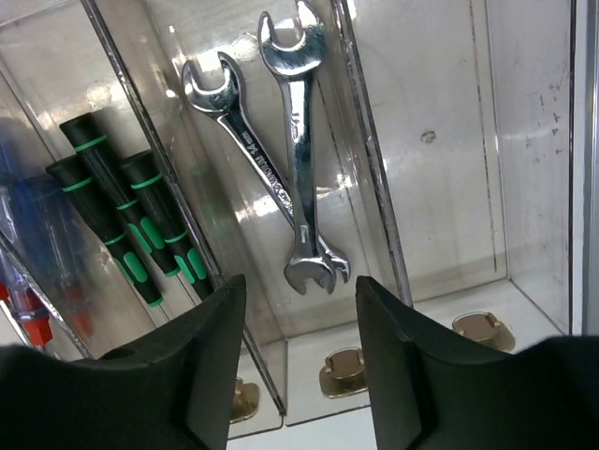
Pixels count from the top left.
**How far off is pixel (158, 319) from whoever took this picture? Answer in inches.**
Estimated at 9.6 inches.

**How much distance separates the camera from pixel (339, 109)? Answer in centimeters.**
Roughly 19.1 centimeters from the viewpoint.

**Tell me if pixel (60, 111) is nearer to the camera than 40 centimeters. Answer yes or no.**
yes

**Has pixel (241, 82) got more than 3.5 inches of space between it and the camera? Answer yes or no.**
yes

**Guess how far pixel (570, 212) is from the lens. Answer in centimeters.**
Somewhere near 16.2 centimeters.

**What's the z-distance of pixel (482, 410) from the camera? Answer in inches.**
Its depth is about 2.0 inches.

